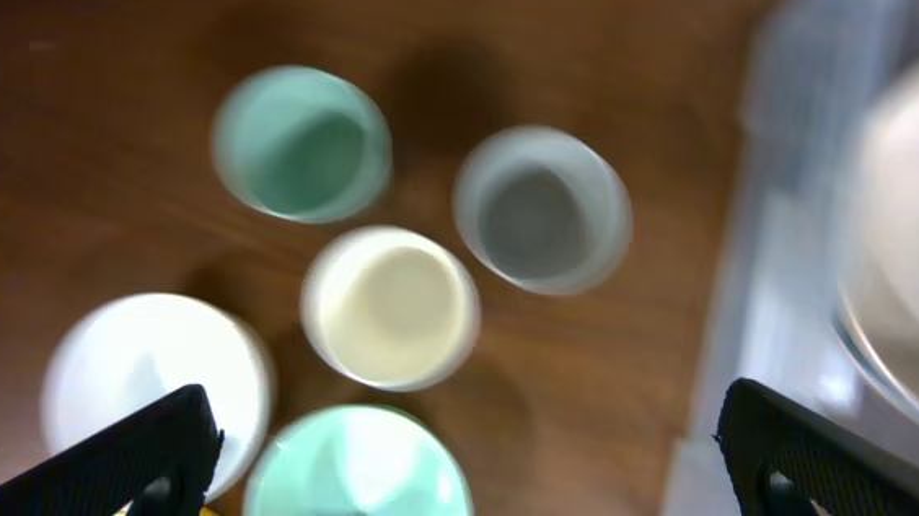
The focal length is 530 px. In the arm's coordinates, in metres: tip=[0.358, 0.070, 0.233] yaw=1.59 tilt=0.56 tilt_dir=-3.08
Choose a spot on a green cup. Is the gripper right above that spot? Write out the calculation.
Green cup: at (300, 139)
Spot straight below the gripper: (482, 315)
Gap right in the image ≈ -0.112 m
Gap up in the image ≈ 0.106 m
Image right, in the arm's axes = (cos(yaw), sin(yaw)) = (cos(1.59), sin(1.59)) = (-0.019, 1.000)
Image up, in the arm's axes = (-sin(yaw), cos(yaw)) = (-1.000, -0.019)
Move = gap right × image right + gap up × image up = -0.112 × (-0.019, 1.000) + 0.106 × (-1.000, -0.019) = (-0.104, -0.114) m
Goal = tip + move = (0.358, 0.070) + (-0.104, -0.114) = (0.254, -0.044) m
Distance to move = √((-0.104)² + (-0.114)²) = 0.154 m
Lined up (within 0.02 m)? 0.154 ≥ 0.02, so no
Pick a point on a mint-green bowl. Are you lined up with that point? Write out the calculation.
Mint-green bowl: at (354, 464)
Spot straight below the gripper: (482, 315)
Gap right in the image ≈ -0.079 m
Gap up in the image ≈ -0.095 m
Image right, in the arm's axes = (cos(yaw), sin(yaw)) = (cos(1.59), sin(1.59)) = (-0.019, 1.000)
Image up, in the arm's axes = (-sin(yaw), cos(yaw)) = (-1.000, -0.019)
Move = gap right × image right + gap up × image up = -0.079 × (-0.019, 1.000) + (-0.095) × (-1.000, -0.019) = (0.097, -0.077) m
Goal = tip + move = (0.358, 0.070) + (0.097, -0.077) = (0.455, -0.007) m
Distance to move = √(0.097² + (-0.077)²) = 0.124 m
Lined up (within 0.02 m)? 0.124 ≥ 0.02, so no
